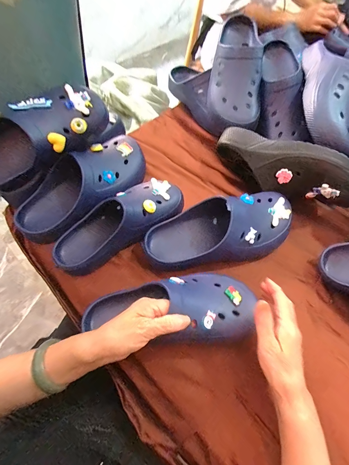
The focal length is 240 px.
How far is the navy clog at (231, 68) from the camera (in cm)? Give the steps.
Edges: (238, 14), (232, 126)
Actual span ≈ 25.4 cm
Span in the image = √((238 - 232)² + (126 - 14)²) = 112 px
Distance from the camera = focal length × actual span / span in the image = 240 × 25.4 / 112 = 54.4 cm
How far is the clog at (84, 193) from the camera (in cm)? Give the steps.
Edges: (16, 228), (138, 145)
Actual span ≈ 28.2 cm
Span in the image = √((138 - 16)² + (228 - 145)²) = 148 px
Distance from the camera = focal length × actual span / span in the image = 240 × 28.2 / 148 = 45.7 cm
